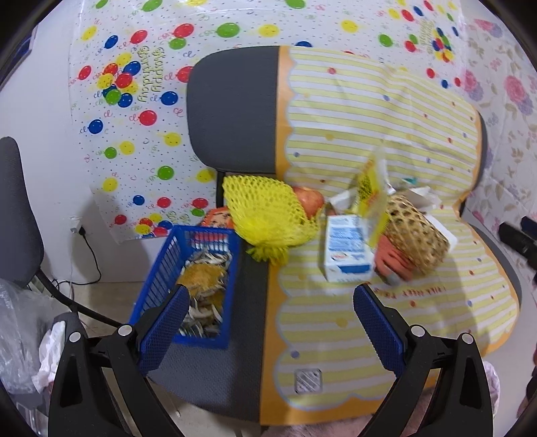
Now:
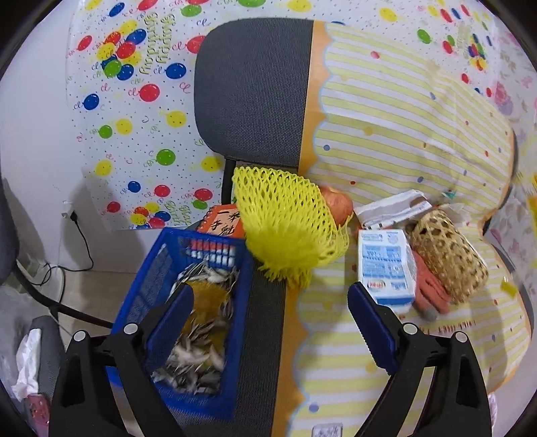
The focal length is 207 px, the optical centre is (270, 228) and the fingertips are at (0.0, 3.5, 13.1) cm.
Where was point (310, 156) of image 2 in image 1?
[284, 163]
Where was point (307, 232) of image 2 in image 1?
[283, 223]
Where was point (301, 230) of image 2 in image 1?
[278, 221]
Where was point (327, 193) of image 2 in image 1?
[299, 191]
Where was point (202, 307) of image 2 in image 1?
[205, 279]
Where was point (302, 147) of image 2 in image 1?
[277, 156]
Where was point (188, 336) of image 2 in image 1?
[195, 299]
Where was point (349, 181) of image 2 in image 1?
[319, 179]
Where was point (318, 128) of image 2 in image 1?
[288, 140]
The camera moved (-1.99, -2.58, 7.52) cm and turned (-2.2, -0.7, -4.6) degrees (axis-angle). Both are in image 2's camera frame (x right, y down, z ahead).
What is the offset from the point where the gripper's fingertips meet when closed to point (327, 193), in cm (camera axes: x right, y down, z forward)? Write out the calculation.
Same point in image 1: (299, 191)
Lens distortion: small
Without the rotation = (299, 191) rotated by (2.2, 0.7, 4.6) degrees = (305, 185)
Parallax in x = 305 - 327 = -22 px
Pixels from centre = 305 - 270 = 35 px
Depth = (focal length × move right - pixels from centre × move ahead) / parallax = (207 × (-1.99) - 35 × 7.52) / (-22) = (-411.93 - 263.2) / (-22) = -675.13 / (-22) = 30.7 cm
Right of the camera ≈ 8.7 cm
Down from the camera ≈ -5.4 cm
Offset = (right, down, depth) - fingertips = (8.7, -5.4, 30.7) - (0.0, 3.5, 13.1) = (8.7, -8.9, 17.6) cm
Between the fingers? no
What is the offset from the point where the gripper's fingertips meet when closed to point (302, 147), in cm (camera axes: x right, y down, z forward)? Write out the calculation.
Same point in image 1: (277, 156)
Lens distortion: too large to triangulate
Estimated depth ≈ 29.8 cm
Right of the camera ≈ 4.9 cm
Down from the camera ≈ -12.4 cm
Offset = (right, down, depth) - fingertips = (4.9, -12.4, 29.8) - (0.0, 3.5, 13.1) = (4.9, -15.9, 16.7) cm
Between the fingers? no
